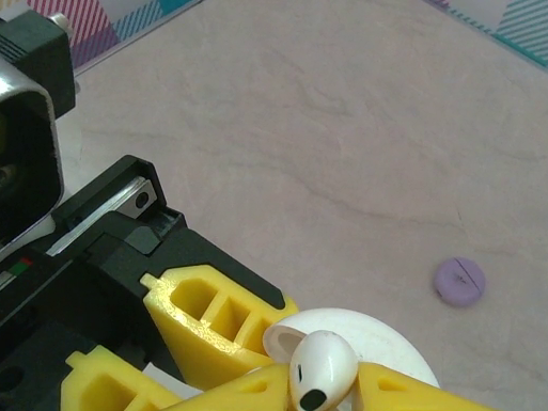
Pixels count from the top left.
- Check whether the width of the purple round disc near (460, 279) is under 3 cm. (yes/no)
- No
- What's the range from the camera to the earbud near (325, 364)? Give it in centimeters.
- 7.8 cm
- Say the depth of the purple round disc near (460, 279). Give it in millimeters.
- 416 mm
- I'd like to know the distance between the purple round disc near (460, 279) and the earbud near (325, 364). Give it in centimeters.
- 36.8 cm
